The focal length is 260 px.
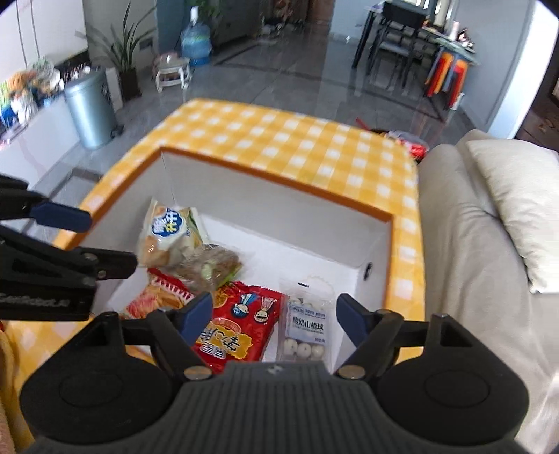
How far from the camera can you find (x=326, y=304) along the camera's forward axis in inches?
11.40

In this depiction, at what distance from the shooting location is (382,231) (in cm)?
26.6

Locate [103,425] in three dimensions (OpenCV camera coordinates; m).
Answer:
(-0.034, 0.038, 0.033)

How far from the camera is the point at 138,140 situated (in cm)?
114.0

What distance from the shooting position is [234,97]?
1497 mm

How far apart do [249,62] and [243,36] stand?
1.052 metres

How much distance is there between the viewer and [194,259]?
0.274 metres

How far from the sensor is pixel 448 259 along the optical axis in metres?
0.467

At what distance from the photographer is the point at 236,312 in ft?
0.868

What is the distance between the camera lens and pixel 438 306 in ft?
1.444

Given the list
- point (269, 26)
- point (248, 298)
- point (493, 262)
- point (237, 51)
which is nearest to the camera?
point (248, 298)

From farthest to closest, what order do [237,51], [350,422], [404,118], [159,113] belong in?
1. [237,51]
2. [404,118]
3. [159,113]
4. [350,422]

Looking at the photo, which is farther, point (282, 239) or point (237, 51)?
point (237, 51)

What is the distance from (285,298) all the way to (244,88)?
1.725 meters

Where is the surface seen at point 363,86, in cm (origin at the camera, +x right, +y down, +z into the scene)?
(75.2, -127.8, 189.2)

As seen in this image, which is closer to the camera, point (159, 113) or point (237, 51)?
point (159, 113)

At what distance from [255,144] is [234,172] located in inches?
9.06

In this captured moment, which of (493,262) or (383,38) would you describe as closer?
(493,262)

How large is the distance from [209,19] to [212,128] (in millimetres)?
2237

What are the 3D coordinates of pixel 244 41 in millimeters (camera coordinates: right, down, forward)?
(-393, -2445, 2609)

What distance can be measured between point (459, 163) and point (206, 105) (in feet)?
2.316

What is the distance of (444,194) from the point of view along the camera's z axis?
0.571 metres

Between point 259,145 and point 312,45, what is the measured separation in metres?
3.178
